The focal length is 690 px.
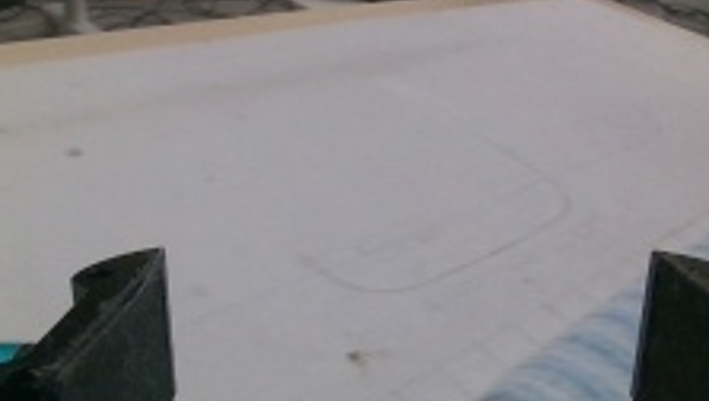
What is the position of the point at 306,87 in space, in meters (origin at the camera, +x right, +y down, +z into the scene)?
(-0.026, -0.061, 0.383)

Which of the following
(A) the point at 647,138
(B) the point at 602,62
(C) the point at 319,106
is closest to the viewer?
(C) the point at 319,106

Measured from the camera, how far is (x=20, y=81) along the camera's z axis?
335 mm

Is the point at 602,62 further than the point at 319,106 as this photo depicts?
Yes

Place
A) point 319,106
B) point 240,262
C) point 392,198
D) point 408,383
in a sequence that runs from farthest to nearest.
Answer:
point 319,106 > point 392,198 > point 240,262 > point 408,383

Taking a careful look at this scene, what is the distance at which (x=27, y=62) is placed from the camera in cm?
35.4

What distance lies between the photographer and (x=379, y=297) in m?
0.243

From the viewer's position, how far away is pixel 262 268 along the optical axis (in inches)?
9.61

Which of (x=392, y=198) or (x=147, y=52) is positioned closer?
(x=392, y=198)

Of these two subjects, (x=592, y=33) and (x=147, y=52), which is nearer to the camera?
(x=147, y=52)

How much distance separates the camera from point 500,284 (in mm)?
261

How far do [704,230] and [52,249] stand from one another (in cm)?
28.1

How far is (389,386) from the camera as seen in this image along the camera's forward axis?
0.679 ft

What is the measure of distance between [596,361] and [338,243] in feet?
0.339

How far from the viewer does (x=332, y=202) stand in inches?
11.41

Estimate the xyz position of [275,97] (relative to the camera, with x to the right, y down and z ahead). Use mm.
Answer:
(-42, -53, 366)

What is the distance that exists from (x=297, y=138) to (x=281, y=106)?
0.033 metres

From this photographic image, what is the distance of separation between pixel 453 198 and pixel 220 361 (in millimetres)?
142

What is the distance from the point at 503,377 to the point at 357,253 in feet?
0.242

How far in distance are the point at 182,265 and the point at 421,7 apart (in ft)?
1.195

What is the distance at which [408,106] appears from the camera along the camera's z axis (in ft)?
1.260

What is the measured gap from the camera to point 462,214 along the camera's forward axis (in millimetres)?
299

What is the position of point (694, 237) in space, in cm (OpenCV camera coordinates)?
(15.4, 1.7, 31.5)
